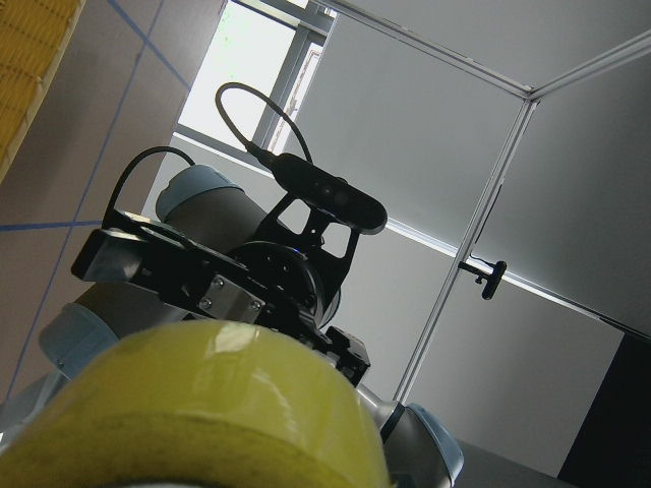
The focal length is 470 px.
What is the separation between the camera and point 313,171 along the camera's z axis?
30.2 cm

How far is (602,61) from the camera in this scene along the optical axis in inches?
41.96

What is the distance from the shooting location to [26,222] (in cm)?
78.7

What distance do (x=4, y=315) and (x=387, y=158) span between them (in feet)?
6.296

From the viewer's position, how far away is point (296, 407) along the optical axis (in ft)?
0.363

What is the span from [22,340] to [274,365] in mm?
1037

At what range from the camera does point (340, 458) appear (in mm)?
105

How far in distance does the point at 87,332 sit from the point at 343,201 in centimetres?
20.2

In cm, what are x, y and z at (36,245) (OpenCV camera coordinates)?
(-52.0, -0.1, 84.7)

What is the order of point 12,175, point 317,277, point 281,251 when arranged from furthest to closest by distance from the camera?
point 12,175
point 317,277
point 281,251

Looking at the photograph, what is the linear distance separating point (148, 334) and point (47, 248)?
0.895 metres

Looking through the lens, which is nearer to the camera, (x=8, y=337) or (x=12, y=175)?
(x=12, y=175)

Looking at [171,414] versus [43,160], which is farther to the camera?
[43,160]

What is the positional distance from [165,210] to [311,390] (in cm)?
32.8

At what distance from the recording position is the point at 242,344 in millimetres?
127

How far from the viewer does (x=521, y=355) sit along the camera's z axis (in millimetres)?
2578

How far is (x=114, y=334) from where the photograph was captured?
0.333m

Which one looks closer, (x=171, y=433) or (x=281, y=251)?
(x=171, y=433)

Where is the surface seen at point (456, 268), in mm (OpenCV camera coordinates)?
(380, 67, 1373)

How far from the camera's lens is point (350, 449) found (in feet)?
0.366

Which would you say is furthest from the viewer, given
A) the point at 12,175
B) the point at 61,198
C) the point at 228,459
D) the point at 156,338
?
the point at 61,198

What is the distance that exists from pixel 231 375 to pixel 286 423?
0.018 m

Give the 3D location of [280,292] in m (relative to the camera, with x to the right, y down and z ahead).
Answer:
(-0.024, 0.024, 0.250)
